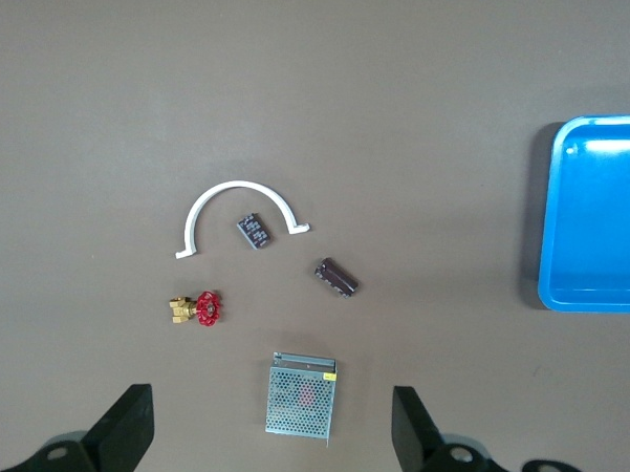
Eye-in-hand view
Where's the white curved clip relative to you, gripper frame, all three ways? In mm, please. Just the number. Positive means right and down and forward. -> [+3, -62, +420]
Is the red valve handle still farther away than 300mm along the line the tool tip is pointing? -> Yep
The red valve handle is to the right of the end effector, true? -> Nope
